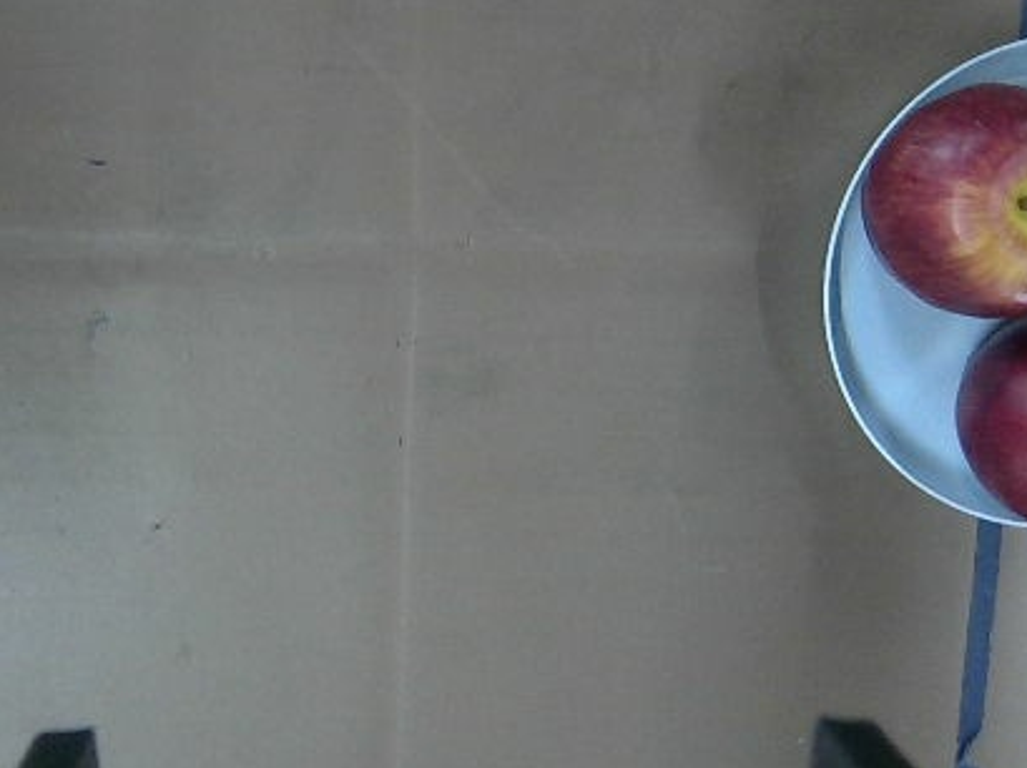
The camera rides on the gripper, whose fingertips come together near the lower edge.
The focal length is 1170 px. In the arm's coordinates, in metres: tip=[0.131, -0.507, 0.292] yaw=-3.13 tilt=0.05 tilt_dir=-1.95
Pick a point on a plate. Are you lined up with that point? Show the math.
Plate: at (900, 350)
Where the gripper would land: (385, 442)
Offset right in the picture ≈ 0.196 m
Offset up in the picture ≈ 0.032 m
Picture right, in the arm's axes = (cos(yaw), sin(yaw)) = (cos(-3.13), sin(-3.13)) = (-1.000, -0.012)
Picture up, in the arm's axes = (-sin(yaw), cos(yaw)) = (0.012, -1.000)
Move = offset right × picture right + offset up × picture up = 0.196 × (-1.000, -0.012) + 0.032 × (0.012, -1.000) = (-0.196, -0.034) m
Target = tip + move = (0.131, -0.507) + (-0.196, -0.034) = (-0.065, -0.541) m
Distance to move = √((-0.196)² + (-0.034)²) = 0.199 m
Lined up (within 0.02 m)? 0.199 ≥ 0.02, so no
